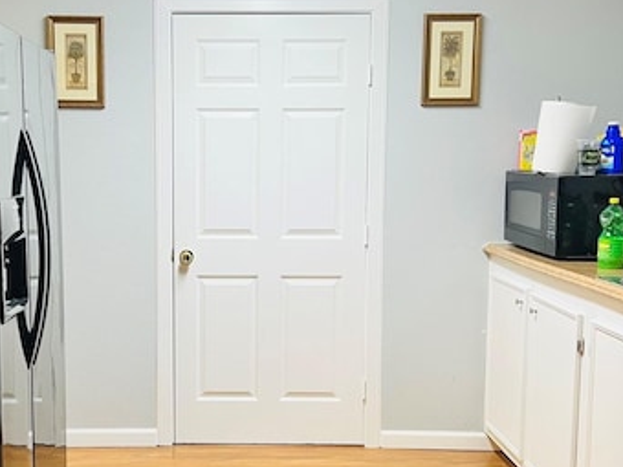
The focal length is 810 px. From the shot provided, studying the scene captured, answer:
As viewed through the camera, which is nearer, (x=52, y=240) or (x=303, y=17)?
(x=52, y=240)

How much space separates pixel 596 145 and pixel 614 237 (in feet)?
2.25

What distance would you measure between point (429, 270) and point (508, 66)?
0.98 meters

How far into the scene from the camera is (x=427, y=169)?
12.4 ft

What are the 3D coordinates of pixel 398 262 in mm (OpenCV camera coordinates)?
(395, 136, 3803)

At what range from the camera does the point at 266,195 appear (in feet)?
12.2

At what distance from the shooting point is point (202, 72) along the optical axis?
143 inches

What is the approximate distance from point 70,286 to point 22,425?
1.53 metres

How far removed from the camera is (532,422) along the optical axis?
329 cm

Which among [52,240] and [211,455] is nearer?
[52,240]

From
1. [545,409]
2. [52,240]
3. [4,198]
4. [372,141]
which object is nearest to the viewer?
[4,198]

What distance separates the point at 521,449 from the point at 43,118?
2297 millimetres

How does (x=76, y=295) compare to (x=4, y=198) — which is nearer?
(x=4, y=198)

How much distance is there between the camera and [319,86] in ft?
12.1

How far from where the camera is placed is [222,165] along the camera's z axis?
3.69m

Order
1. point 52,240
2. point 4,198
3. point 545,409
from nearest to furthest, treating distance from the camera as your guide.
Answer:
1. point 4,198
2. point 52,240
3. point 545,409

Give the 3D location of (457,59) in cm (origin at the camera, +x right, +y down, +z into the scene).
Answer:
(64, -78, 373)

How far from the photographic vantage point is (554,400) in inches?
121

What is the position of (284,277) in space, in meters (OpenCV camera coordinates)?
(-0.13, 0.21, 3.77)

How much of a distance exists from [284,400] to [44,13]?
2090 mm

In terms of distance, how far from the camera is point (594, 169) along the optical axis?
346 centimetres

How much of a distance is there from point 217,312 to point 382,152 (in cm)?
106

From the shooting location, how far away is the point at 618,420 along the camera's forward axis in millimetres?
2612
